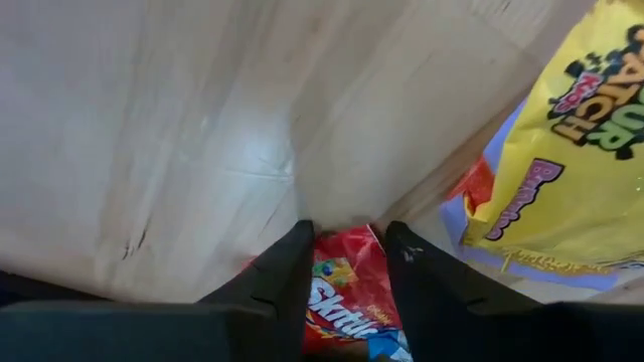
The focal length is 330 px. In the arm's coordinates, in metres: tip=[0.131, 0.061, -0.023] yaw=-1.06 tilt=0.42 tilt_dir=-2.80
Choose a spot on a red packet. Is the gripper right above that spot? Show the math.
Red packet: pixel (340, 269)
Spot straight below the gripper: (354, 240)
Offset right in the image ≈ -0.004 m
Offset up in the image ≈ -0.003 m
Image right, in the arm's axes = (cos(yaw), sin(yaw)) = (cos(-1.06), sin(-1.06)) = (0.489, -0.872)
Image up, in the arm's axes = (-sin(yaw), cos(yaw)) = (0.872, 0.489)
Move = offset right · image right + offset up · image up = -0.004 · (0.489, -0.872) + (-0.003) · (0.872, 0.489) = (-0.005, 0.002) m
Goal = tip + move = (0.131, 0.061) + (-0.005, 0.002) = (0.126, 0.063) m
Distance to move = √((-0.005)² + 0.002²) = 0.005 m
Lined up (within 0.02 m)? 0.005 < 0.02, so yes
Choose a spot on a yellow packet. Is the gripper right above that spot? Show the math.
Yellow packet: pixel (564, 150)
Spot straight below the gripper: (354, 240)
Offset right in the image ≈ 0.035 m
Offset up in the image ≈ 0.053 m
Image right, in the arm's axes = (cos(yaw), sin(yaw)) = (cos(-1.06), sin(-1.06)) = (0.489, -0.872)
Image up, in the arm's axes = (-sin(yaw), cos(yaw)) = (0.872, 0.489)
Move = offset right · image right + offset up · image up = 0.035 · (0.489, -0.872) + 0.053 · (0.872, 0.489) = (0.063, -0.005) m
Goal = tip + move = (0.131, 0.061) + (0.063, -0.005) = (0.194, 0.056) m
Distance to move = √(0.063² + (-0.005)²) = 0.063 m
Lined up (within 0.02 m)? 0.063 ≥ 0.02, so no
